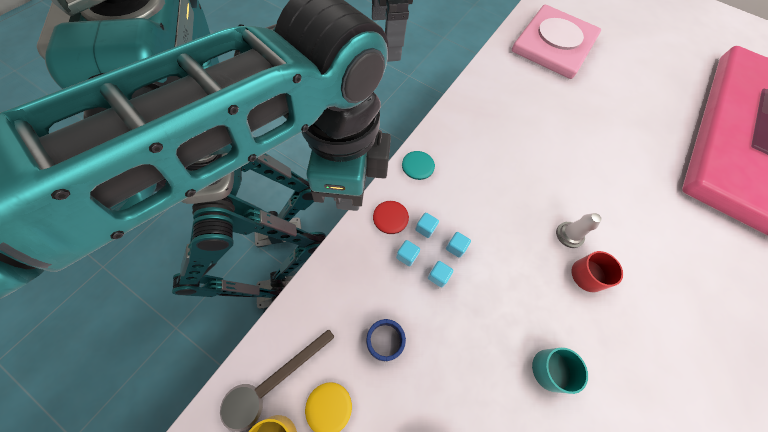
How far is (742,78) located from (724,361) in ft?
2.396

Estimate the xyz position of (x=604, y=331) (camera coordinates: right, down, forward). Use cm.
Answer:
(39.7, 20.8, 59.1)

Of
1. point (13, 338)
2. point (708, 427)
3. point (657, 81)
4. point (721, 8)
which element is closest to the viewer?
point (708, 427)

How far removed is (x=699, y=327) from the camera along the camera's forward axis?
0.605 m

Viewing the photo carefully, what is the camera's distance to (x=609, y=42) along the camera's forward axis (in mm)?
946

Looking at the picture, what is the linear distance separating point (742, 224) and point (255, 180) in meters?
1.711

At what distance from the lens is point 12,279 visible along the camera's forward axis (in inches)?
5.35

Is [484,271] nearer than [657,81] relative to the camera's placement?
Yes

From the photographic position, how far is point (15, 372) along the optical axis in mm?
1230

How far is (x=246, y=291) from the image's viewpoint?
1.156m

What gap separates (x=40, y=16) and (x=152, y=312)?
7.056 feet

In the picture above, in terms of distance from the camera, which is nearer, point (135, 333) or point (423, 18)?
point (135, 333)

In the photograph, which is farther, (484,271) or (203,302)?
(203,302)

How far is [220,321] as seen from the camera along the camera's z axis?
1.352 meters

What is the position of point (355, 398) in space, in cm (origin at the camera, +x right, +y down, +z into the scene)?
(-4.5, 29.0, 52.1)

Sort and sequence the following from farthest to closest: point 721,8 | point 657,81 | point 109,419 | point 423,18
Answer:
1. point 423,18
2. point 109,419
3. point 721,8
4. point 657,81

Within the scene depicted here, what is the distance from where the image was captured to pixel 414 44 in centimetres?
215.7

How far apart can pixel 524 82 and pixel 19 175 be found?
945 millimetres

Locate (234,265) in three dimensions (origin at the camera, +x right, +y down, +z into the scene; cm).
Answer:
(-66.3, 22.0, 145.5)

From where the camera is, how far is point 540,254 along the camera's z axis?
64.7 cm

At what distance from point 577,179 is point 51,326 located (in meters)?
1.917

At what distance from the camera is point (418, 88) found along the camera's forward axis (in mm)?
1989

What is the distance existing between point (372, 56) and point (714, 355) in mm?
787
